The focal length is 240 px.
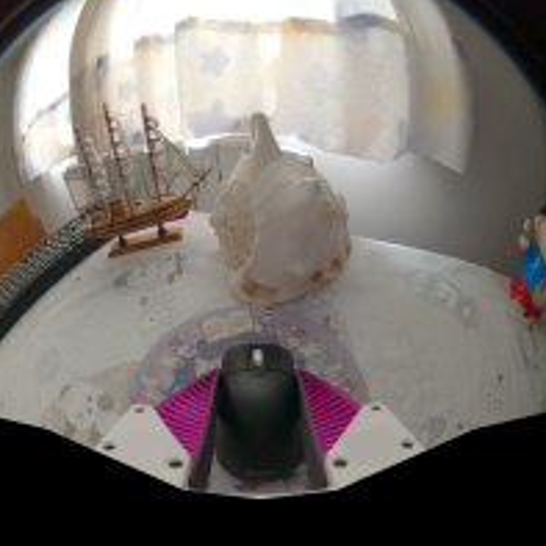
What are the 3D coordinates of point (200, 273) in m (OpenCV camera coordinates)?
(-0.094, 0.000, 0.309)

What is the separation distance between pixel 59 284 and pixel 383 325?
1.596ft

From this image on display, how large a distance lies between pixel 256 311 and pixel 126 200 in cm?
24.8

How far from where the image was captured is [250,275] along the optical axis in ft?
0.886

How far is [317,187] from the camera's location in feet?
0.636

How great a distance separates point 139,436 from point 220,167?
0.547m

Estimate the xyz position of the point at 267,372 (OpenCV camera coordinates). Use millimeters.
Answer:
(-3, 60, 137)

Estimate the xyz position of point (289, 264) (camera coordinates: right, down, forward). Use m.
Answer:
(0.017, -0.009, 0.249)

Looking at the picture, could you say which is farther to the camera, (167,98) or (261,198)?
(167,98)

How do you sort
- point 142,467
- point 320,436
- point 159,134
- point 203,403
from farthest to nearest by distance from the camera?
point 159,134 > point 203,403 > point 320,436 > point 142,467

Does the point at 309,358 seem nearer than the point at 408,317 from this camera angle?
Yes

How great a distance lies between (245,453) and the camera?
4.54 inches

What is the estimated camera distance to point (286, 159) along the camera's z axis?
243mm

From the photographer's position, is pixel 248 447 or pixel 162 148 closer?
pixel 248 447

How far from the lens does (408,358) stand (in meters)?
0.218

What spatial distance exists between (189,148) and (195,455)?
0.591 m

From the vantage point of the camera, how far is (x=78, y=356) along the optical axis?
7.87 inches

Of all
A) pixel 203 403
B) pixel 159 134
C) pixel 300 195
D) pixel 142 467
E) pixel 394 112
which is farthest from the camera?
pixel 394 112

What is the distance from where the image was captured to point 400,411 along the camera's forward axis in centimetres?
17.5

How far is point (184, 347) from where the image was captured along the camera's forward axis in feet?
0.739

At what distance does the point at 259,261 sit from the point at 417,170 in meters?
0.508

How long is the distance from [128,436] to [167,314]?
7.95 inches

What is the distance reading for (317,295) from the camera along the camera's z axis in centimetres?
28.8
